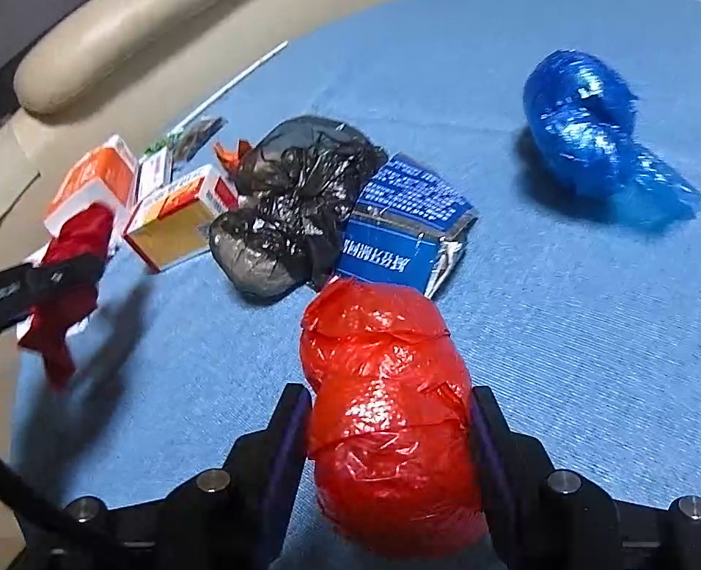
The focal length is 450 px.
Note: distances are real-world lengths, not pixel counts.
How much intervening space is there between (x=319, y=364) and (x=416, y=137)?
0.26 m

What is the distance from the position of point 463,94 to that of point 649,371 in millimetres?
277

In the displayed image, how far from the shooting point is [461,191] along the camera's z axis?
0.27 metres

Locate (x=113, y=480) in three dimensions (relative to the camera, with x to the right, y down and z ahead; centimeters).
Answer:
(-14.2, 11.6, 22.3)

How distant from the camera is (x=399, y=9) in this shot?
1.953 ft

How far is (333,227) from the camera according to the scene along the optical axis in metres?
0.24

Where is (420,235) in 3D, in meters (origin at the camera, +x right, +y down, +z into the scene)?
(0.035, -0.024, 0.220)

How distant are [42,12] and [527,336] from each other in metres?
4.54

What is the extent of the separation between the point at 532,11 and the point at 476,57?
14.0 centimetres

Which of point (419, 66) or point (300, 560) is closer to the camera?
point (300, 560)

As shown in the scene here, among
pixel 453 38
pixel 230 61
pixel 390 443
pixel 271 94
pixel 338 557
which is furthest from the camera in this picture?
pixel 230 61

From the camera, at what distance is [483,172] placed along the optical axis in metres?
0.27

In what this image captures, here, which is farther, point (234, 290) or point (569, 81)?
point (234, 290)

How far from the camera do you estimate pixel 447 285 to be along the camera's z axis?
0.22 metres

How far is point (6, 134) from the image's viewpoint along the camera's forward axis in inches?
20.73

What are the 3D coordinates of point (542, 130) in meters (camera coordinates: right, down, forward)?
(0.096, -0.078, 0.203)

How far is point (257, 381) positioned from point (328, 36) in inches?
23.00

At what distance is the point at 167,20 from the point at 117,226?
1.197 feet

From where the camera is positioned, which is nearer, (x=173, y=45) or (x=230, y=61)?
(x=173, y=45)

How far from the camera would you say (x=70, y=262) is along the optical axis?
215mm

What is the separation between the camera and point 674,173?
0.17 m

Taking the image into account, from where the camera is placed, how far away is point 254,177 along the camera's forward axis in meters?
0.24

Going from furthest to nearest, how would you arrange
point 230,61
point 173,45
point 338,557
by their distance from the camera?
point 230,61, point 173,45, point 338,557
